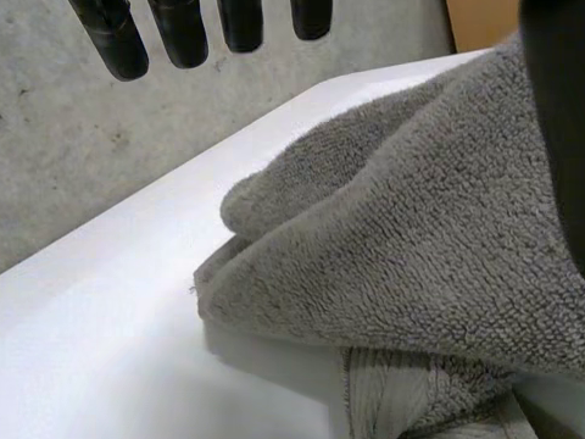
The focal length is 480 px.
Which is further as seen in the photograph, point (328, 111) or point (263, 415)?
point (328, 111)

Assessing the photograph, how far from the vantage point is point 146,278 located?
1.335 ft

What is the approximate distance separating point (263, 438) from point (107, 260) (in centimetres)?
31.6

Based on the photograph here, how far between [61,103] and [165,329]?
39.9 centimetres

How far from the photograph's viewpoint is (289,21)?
86.1 cm

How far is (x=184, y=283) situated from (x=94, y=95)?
367 millimetres

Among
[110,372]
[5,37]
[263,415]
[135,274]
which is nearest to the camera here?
[263,415]

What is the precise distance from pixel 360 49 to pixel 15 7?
663mm

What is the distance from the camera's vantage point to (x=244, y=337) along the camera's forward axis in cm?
28.3

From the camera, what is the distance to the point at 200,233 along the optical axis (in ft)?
1.498

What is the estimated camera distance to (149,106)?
68.0 cm

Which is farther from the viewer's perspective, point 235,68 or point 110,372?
point 235,68

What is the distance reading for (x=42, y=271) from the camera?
1.706ft

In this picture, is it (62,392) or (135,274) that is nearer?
(62,392)

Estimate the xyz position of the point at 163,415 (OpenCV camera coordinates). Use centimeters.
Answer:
(-6.5, 9.9, 25.1)

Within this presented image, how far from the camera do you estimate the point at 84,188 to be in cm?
62.3

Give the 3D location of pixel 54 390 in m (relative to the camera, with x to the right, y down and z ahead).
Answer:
(-0.146, 0.105, 0.309)

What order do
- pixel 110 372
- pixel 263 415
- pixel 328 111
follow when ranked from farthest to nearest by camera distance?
pixel 328 111
pixel 110 372
pixel 263 415

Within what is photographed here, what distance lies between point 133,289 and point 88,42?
37.9 centimetres

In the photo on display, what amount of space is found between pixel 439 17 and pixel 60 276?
1.169 metres

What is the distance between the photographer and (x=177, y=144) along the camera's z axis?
71.4 centimetres

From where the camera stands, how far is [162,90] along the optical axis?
2.272 feet

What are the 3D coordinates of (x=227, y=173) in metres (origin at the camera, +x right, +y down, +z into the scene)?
(-0.079, -0.057, 0.598)
